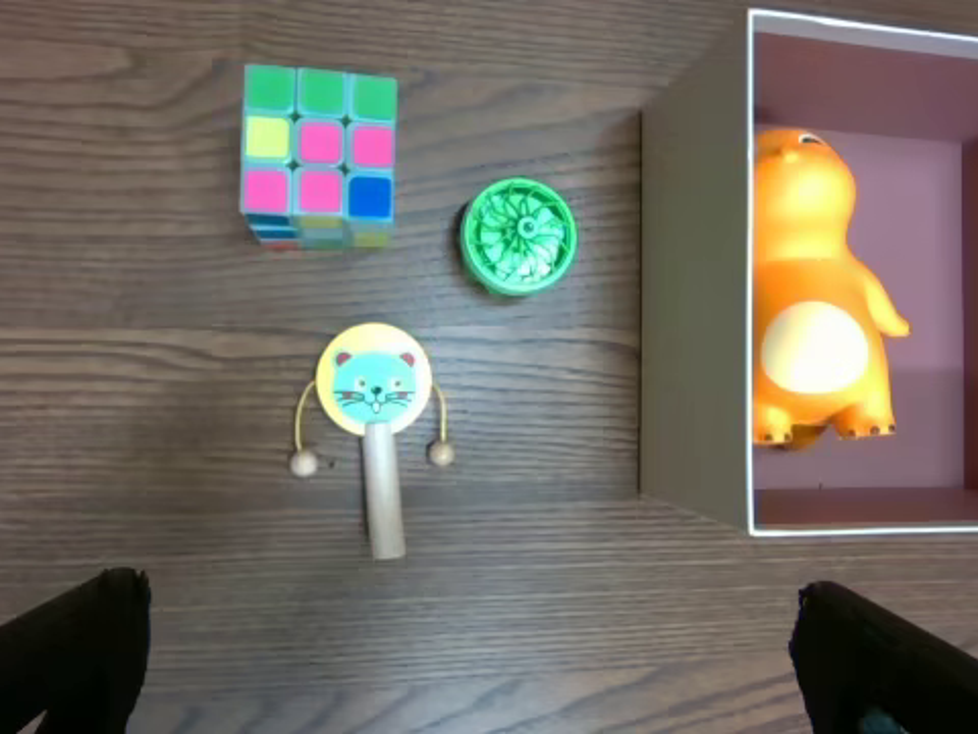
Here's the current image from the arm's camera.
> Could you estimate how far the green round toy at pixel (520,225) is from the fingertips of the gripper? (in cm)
22.3 centimeters
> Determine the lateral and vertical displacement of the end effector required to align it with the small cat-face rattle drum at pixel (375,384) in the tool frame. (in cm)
4.4 centimeters to the left; 6.3 centimeters down
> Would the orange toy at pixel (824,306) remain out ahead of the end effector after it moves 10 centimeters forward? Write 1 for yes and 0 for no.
1
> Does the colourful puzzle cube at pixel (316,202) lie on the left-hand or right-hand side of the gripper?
left
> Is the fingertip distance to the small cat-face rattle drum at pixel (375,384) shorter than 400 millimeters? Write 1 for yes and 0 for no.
1
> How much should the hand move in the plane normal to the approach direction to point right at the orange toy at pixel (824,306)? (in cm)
14.2 centimeters to the right; 2.3 centimeters down
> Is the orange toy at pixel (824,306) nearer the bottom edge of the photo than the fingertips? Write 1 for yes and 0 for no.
0
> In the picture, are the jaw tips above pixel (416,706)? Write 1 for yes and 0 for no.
1
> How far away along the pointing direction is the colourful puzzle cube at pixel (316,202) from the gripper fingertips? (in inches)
7.0 inches
